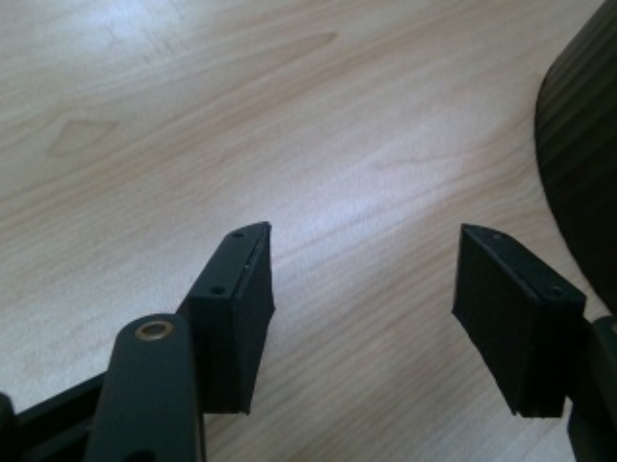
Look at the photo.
Is the gap between the camera and pixel column 567, row 333 smaller than 14 cm?
Answer:
yes
Give an estimate of the distance between pixel column 567, row 333 and pixel column 228, row 187.
Answer:
10.1 cm
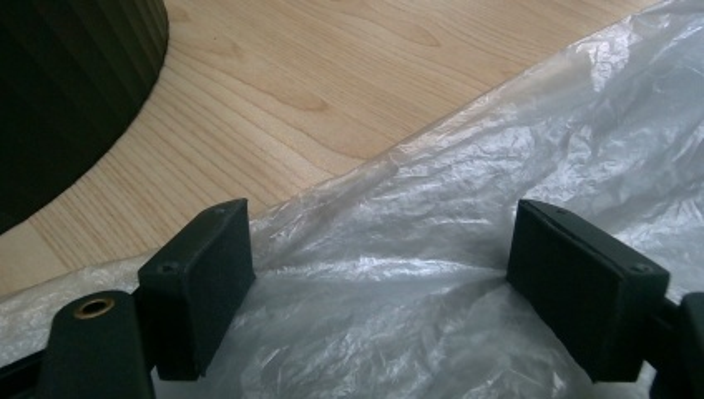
Is the gap between the camera and pixel column 354, row 266 smaller than 30 cm?
Answer:
yes
Give an estimate of the distance between pixel column 191, row 143 and pixel column 334, row 290.
Answer:
7.3 cm
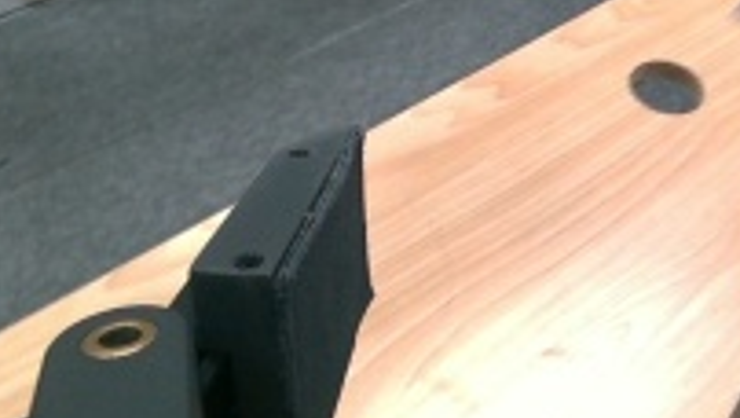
Is the gap between the camera and pixel column 272, row 104 smaller than 80 cm?
Answer:
no
Give an estimate of the distance between pixel column 163, row 1 and pixel column 379, row 262.
Answer:
130.1 cm
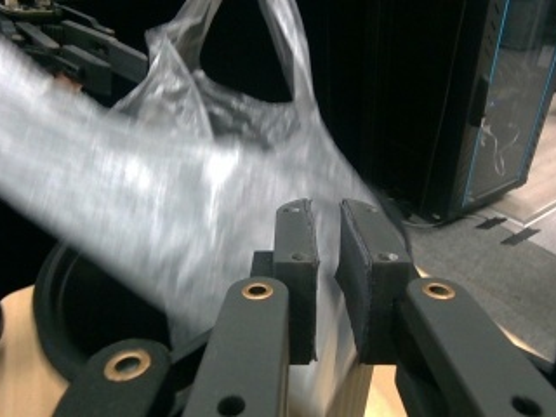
Is the gap between the camera and pixel column 541, row 188 smaller than 150 cm?
Answer:
no
Give an estimate of the distance between pixel column 483, row 157 and pixel column 541, row 237.
Answer:
44.8 cm
